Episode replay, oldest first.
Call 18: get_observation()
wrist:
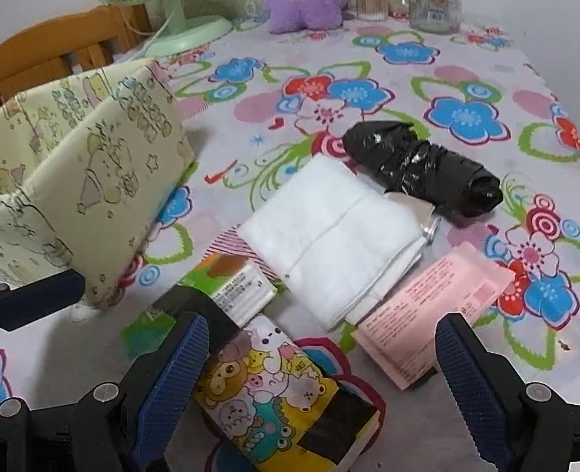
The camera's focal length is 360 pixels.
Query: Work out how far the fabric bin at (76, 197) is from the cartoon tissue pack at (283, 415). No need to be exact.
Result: ~15cm
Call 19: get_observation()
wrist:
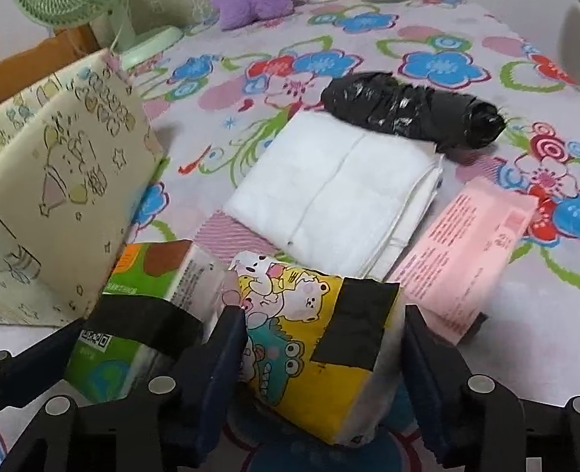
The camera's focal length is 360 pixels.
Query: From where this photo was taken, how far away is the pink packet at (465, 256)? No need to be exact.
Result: It's 14cm away.
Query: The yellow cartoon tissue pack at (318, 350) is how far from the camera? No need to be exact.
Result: The camera is 10cm from the yellow cartoon tissue pack at (318, 350).
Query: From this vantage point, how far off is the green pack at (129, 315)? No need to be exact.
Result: About 12cm from the camera.
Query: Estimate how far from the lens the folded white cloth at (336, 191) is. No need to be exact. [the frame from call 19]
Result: Close to 15cm.
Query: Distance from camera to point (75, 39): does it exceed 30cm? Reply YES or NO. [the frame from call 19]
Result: YES
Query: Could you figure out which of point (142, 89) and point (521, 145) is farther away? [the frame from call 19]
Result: My answer is point (142, 89).
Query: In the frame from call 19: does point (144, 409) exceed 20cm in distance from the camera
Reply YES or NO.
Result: NO
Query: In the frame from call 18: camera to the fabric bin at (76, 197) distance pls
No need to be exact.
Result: It's 17cm away.
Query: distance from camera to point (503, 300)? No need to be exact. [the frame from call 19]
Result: Maybe 13cm.
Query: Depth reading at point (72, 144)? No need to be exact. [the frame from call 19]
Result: About 17cm from the camera.
